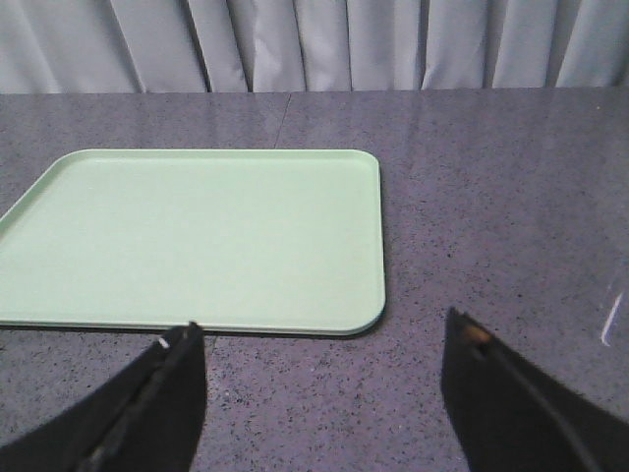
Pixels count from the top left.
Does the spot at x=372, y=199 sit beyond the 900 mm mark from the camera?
no
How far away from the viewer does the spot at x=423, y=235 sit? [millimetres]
approximately 454 mm
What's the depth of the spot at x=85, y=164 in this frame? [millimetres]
approximately 582 mm
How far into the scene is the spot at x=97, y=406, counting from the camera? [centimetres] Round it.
approximately 8 cm
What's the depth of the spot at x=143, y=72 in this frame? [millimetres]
approximately 742 mm
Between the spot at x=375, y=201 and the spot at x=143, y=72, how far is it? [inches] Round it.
approximately 18 in
